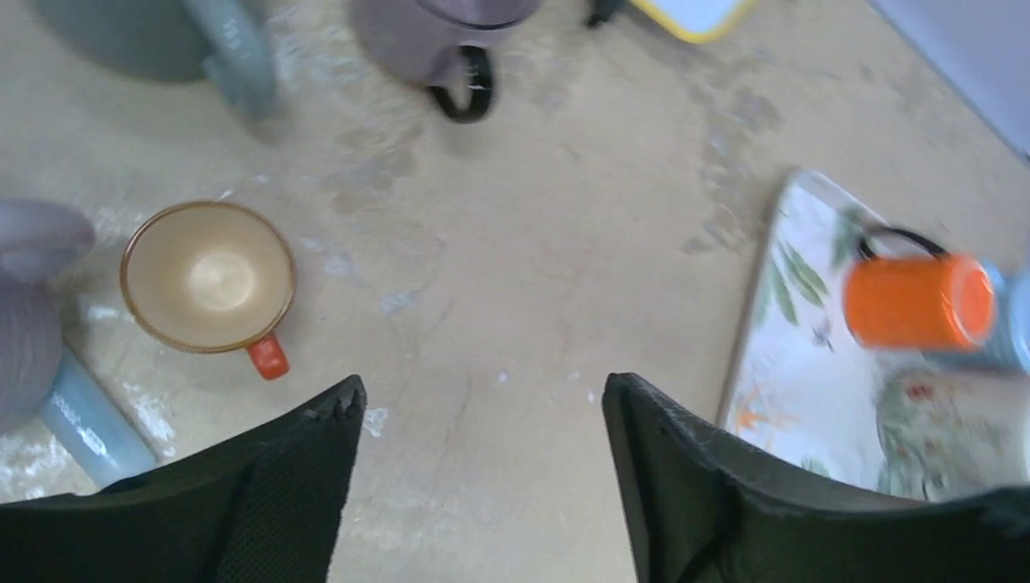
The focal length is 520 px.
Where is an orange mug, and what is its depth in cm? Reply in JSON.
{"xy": [209, 272], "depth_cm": 25.3}
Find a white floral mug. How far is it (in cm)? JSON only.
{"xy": [952, 415], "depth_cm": 46.4}
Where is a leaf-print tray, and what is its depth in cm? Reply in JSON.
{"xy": [805, 381], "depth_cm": 47.2}
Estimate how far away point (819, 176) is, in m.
0.47
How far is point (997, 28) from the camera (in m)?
0.55
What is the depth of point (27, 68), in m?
0.23
